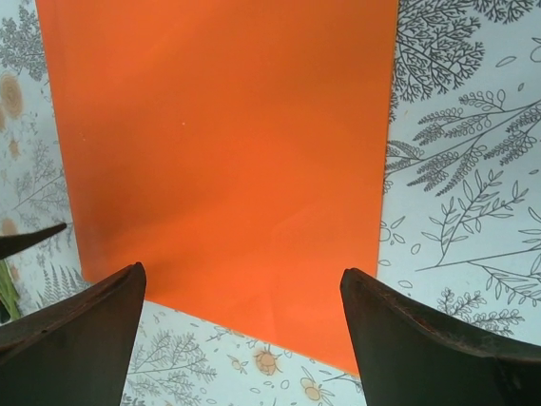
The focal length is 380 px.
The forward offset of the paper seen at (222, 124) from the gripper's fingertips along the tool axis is 118 millimetres.
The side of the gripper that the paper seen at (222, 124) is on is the left.
